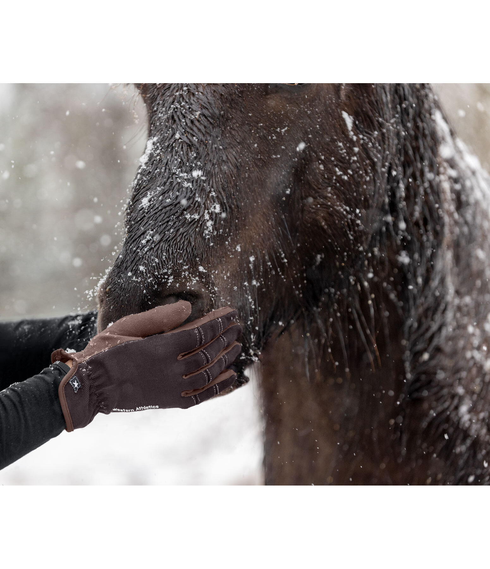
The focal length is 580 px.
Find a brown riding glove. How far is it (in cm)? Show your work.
Position in the image: (150, 364)
Edge pixels: (58, 392), (241, 333)
Span in pixels = √((241 − 58)² + (392 − 333)²) = 192 px
Physical span ≈ 22.0 cm
Depth = focal length × physical span / span in pixels = 580 × 22.0 / 192 = 66.5 cm
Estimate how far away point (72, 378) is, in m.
0.636
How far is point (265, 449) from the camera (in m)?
0.793
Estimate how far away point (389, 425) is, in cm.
78.1
